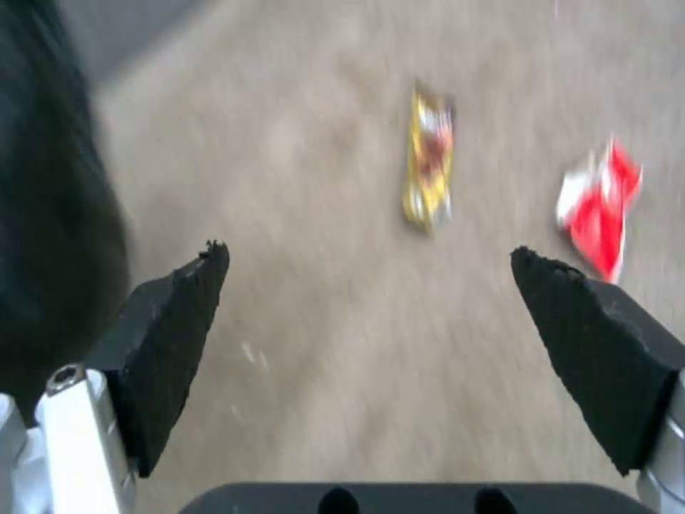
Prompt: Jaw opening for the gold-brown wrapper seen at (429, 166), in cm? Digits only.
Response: 7

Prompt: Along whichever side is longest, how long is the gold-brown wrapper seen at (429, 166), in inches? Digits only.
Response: 8

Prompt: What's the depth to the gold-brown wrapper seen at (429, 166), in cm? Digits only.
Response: 51

